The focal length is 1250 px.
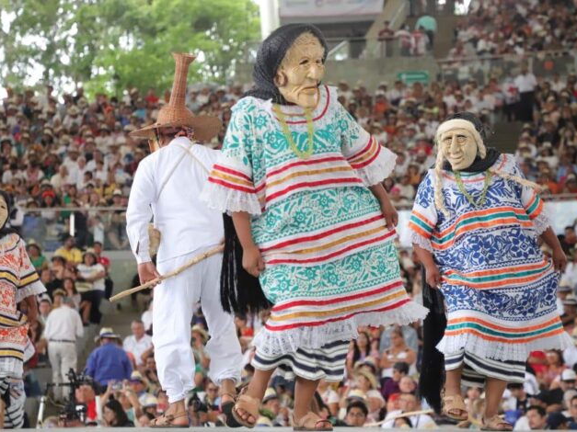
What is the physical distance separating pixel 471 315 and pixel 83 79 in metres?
40.2

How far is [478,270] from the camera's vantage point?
7.33m

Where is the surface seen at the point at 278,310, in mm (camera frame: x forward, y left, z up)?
(6347, 51, -477)

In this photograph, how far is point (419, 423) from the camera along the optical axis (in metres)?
11.7

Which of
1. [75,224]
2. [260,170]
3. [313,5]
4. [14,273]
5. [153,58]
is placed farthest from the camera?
[153,58]

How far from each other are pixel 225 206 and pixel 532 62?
1668 centimetres

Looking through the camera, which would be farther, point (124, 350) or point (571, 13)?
point (571, 13)

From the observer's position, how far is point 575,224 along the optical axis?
1602 cm

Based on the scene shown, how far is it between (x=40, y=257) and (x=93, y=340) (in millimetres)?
1277

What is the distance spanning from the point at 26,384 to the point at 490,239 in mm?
7994

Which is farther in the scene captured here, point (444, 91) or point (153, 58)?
point (153, 58)

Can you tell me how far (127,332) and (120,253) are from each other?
1.03 m

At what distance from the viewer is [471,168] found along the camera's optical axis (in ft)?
24.6

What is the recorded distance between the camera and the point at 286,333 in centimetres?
629

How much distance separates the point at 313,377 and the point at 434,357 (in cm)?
161

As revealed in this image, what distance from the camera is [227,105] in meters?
22.5

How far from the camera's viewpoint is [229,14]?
158 feet

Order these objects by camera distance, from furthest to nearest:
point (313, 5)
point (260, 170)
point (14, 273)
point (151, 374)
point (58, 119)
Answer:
1. point (313, 5)
2. point (58, 119)
3. point (151, 374)
4. point (14, 273)
5. point (260, 170)

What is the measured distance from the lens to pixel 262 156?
651cm

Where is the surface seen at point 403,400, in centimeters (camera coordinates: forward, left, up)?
(1235, -113, -182)

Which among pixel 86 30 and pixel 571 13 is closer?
pixel 571 13

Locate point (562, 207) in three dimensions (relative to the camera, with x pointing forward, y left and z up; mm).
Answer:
(15952, -3480, 111)

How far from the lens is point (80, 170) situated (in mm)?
19676
